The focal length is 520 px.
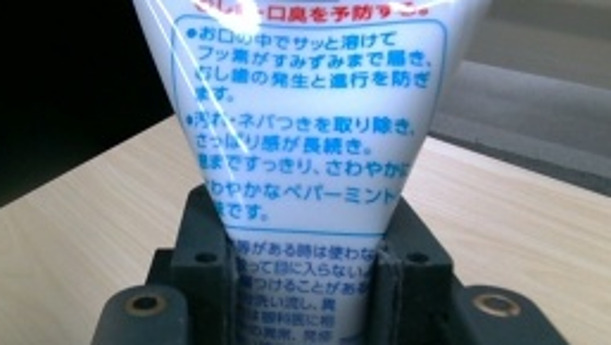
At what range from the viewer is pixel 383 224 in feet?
0.287

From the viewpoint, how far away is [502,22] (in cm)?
143.3

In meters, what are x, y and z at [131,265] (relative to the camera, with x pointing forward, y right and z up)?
(0.388, -0.135, -0.072)

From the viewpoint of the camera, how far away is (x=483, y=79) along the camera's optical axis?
5.087 ft

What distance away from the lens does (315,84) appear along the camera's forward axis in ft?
0.260

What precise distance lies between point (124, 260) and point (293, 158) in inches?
13.67

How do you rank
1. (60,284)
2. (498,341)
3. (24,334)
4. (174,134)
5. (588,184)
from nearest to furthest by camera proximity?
1. (498,341)
2. (24,334)
3. (60,284)
4. (174,134)
5. (588,184)

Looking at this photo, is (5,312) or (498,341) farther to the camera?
(5,312)

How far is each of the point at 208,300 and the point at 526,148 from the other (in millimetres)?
1624

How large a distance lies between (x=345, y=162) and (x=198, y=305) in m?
0.032

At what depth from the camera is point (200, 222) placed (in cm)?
8.6

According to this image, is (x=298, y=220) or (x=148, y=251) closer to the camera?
(x=298, y=220)

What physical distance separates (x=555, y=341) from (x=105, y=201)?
0.443m

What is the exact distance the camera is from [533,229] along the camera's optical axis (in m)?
0.394

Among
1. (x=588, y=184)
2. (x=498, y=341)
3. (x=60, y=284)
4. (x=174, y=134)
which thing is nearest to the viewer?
(x=498, y=341)

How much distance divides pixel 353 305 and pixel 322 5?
4.9 centimetres

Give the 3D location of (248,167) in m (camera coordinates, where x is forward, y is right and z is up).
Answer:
(0.083, -0.009, 0.001)

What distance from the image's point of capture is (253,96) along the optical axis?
8.0 cm

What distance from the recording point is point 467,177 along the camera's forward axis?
0.449m

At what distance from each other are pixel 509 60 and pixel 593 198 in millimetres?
1148

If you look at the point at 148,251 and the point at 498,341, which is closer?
the point at 498,341

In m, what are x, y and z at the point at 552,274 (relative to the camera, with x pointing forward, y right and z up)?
(0.359, 0.161, -0.068)

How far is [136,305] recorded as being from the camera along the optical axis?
0.071 meters
